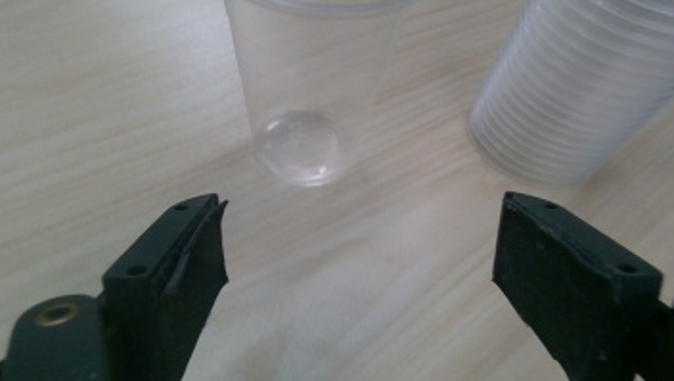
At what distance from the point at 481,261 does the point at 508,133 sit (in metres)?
0.06

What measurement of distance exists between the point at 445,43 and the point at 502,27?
0.163ft

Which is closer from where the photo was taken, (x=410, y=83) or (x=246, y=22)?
(x=246, y=22)

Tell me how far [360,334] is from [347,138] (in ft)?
0.25

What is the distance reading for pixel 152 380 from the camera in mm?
68

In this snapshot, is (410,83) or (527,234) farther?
(410,83)

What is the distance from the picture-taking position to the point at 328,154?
0.17 meters

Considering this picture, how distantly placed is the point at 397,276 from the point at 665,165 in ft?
0.55

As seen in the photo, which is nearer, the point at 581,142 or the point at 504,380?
the point at 504,380

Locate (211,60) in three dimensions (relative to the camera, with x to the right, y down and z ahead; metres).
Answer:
(-0.070, -0.072, 0.228)

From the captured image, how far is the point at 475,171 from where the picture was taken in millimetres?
207

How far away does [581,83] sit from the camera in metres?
0.16

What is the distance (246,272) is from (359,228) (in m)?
0.05

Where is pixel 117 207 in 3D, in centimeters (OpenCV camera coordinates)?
(-9.2, 0.7, 17.0)

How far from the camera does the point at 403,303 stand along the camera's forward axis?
164mm

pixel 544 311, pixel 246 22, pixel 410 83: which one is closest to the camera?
pixel 544 311

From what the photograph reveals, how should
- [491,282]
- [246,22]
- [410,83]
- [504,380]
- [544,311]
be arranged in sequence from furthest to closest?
[410,83], [491,282], [504,380], [246,22], [544,311]

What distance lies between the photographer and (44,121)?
0.19 metres

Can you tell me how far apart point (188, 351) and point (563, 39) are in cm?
16.1

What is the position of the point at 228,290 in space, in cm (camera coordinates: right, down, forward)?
(-4.2, 3.8, 15.7)

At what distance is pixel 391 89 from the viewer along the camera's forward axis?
23.4cm

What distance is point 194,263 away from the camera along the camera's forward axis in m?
0.08

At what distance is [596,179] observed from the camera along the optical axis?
0.706ft
